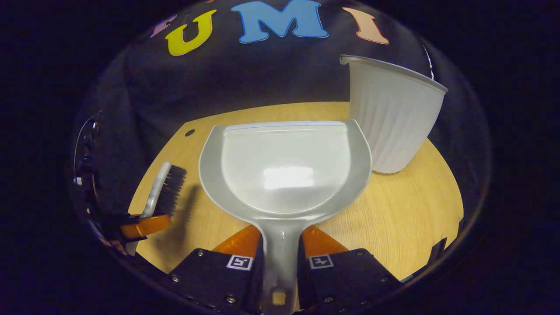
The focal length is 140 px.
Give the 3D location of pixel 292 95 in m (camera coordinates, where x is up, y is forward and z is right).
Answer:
(0.289, 0.491, 0.043)

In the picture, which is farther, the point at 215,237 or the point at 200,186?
the point at 200,186

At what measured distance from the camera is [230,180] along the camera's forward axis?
0.168 meters

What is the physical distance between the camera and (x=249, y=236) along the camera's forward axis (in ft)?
0.339

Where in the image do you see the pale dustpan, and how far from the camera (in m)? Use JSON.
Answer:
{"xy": [284, 170], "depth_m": 0.170}

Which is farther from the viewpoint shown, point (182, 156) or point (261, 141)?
point (182, 156)

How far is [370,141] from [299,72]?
41.7 cm

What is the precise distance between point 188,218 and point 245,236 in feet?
0.657

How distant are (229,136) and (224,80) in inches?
17.16

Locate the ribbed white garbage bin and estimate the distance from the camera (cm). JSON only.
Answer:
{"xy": [389, 113], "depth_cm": 13.6}

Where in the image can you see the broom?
[165, 192]

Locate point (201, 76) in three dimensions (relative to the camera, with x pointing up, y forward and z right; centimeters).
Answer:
(40.8, 41.7, -33.8)

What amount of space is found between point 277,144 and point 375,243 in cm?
23.1

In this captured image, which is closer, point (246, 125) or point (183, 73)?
point (246, 125)

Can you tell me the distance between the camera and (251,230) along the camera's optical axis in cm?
11.5

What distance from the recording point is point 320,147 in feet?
0.574

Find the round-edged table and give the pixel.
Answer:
(407, 218)

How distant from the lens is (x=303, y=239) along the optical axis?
0.098 m

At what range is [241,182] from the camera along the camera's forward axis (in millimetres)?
167

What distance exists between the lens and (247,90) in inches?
18.86

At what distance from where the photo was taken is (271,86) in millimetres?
469
